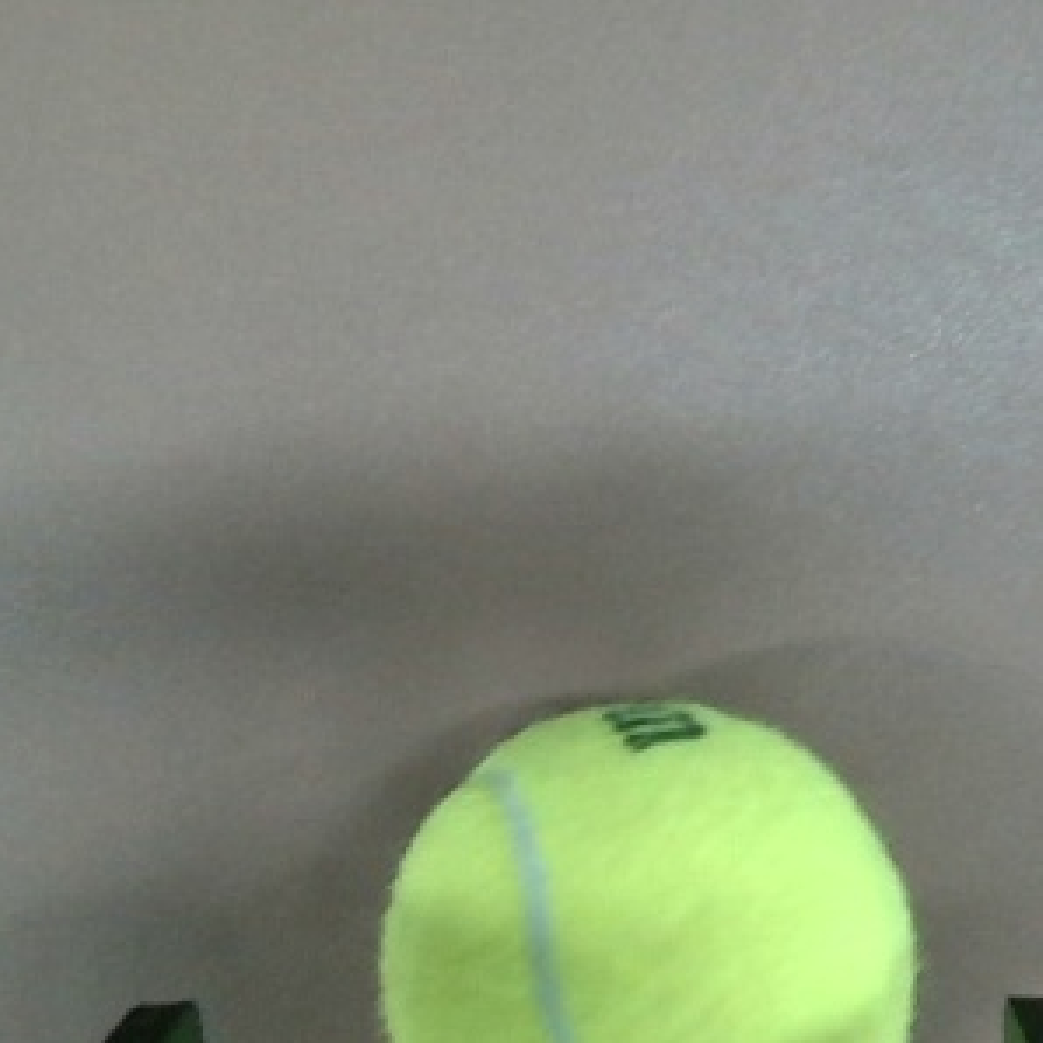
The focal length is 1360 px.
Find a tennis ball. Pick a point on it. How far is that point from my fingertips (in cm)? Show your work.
Where the fingertips would meet: at (605, 1023), depth ≈ 16.4 cm
Tennis ball: at (652, 960), depth ≈ 14.6 cm
Forward = object depth - fingertip depth = 14.6 - 16.4 = -1.8 cm
Right of the fingertips ≈ 0.6 cm
Down from the fingertips ≈ -1.3 cm
Distance = √(forward² + right² + down²) = √((-1.8)² + 0.6² + (-1.3)²) = 2.3 cm
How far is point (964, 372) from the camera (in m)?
0.20
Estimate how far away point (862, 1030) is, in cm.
15.4
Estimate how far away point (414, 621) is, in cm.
19.9
